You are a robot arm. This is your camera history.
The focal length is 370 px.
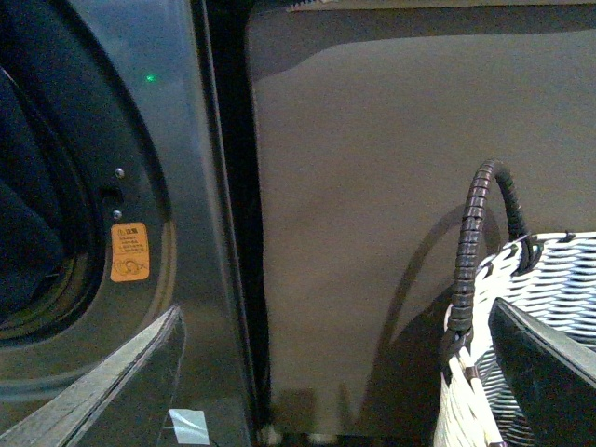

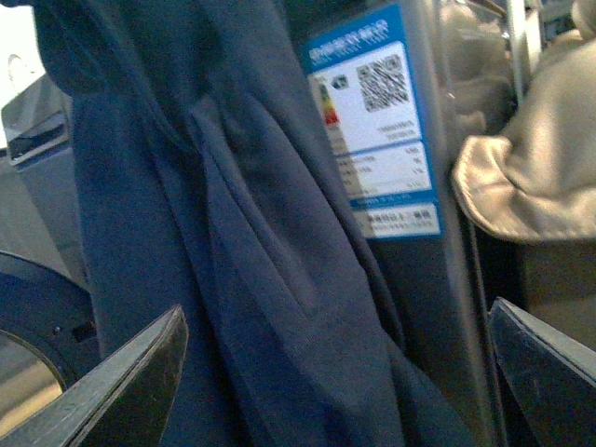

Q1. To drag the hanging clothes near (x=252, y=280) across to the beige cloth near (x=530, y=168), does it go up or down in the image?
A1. Up

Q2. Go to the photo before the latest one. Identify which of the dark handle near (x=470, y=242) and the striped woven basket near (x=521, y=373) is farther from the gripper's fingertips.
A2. The dark handle

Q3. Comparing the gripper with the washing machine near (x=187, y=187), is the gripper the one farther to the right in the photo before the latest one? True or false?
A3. True

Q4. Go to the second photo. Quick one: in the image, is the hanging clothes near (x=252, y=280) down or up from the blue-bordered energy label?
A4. Down

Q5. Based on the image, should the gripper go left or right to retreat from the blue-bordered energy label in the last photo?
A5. Left

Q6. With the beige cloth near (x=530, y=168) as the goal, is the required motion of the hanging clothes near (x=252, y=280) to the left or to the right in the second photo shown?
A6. Right

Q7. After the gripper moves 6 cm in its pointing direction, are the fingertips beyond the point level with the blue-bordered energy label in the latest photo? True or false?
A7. False

